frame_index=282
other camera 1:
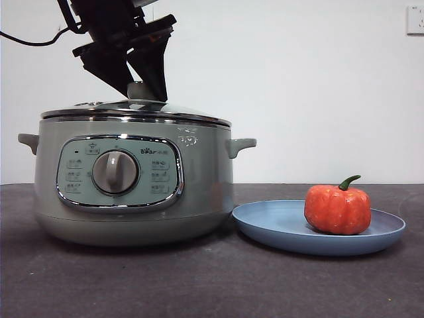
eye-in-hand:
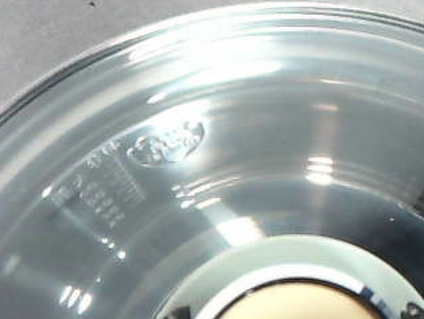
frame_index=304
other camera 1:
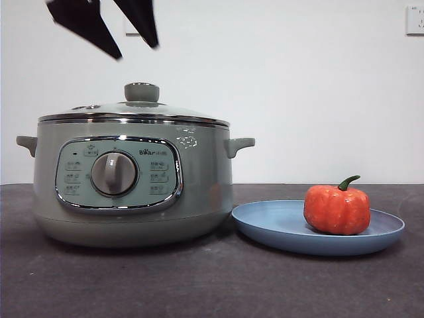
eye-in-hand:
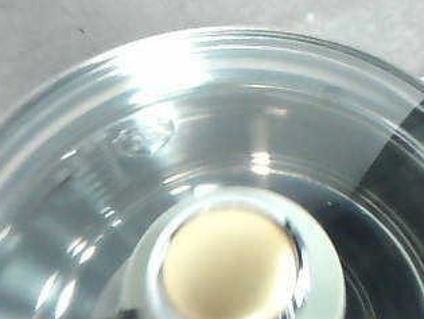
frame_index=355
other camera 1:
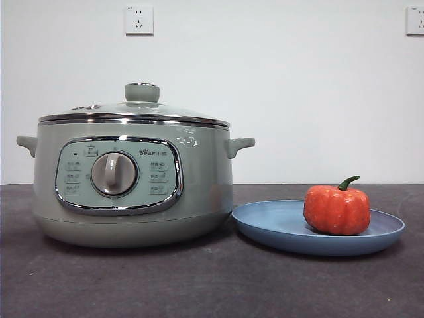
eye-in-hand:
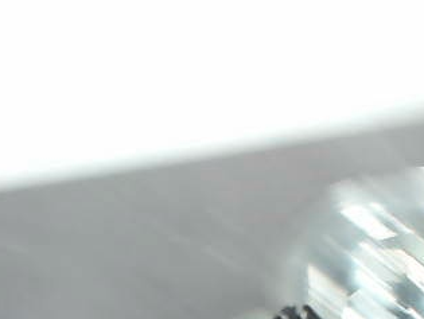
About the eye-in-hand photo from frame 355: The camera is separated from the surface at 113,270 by 26.8 inches.
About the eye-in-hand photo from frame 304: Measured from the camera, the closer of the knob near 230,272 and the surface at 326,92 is the knob near 230,272.
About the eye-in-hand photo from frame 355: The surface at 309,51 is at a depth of 34.0 inches.
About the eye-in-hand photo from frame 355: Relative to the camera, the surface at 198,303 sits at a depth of 24.0 inches.
